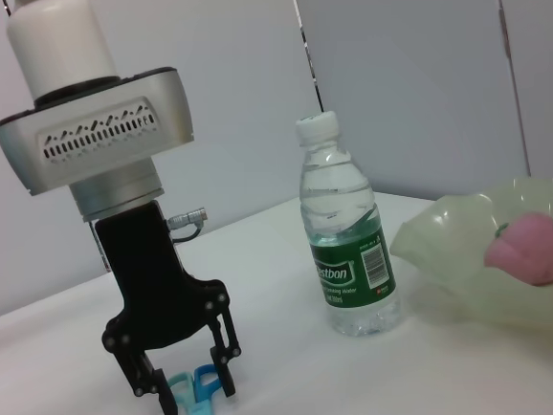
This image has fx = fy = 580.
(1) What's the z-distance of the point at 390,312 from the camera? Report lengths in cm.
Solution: 46.4
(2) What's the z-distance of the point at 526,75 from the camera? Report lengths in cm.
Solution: 57.9
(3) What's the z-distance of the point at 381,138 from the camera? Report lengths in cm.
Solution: 84.5
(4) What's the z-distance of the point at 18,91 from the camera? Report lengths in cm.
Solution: 78.5
